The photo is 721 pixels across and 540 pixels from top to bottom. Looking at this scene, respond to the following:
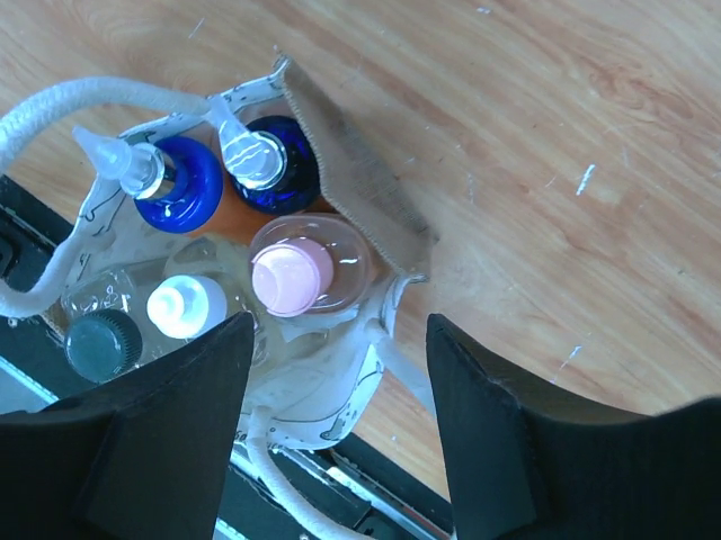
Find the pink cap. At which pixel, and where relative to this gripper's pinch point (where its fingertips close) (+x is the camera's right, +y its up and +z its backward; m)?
(291, 273), offset (-0.020, 0.017, -0.025)

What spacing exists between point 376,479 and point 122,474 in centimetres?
38.7

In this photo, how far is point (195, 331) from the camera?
0.673ft

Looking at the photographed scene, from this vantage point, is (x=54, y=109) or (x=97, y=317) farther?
(x=97, y=317)

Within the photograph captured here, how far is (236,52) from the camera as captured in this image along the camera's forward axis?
368mm

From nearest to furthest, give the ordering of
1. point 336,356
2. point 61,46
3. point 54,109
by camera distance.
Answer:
point 54,109, point 336,356, point 61,46

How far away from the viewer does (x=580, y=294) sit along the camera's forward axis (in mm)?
362

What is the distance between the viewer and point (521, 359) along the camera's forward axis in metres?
0.38

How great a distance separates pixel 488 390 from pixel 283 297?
0.348ft

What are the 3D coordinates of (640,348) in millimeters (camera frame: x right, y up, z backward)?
(236, -68, -362)

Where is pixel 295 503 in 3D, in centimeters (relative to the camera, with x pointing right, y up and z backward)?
(-3.1, -11.9, -21.9)

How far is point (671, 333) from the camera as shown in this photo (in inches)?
14.08

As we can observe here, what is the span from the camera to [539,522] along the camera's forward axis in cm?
6.5

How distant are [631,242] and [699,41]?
0.16m

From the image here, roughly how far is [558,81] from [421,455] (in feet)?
1.11

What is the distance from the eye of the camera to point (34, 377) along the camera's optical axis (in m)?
0.43

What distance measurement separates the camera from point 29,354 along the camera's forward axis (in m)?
0.42
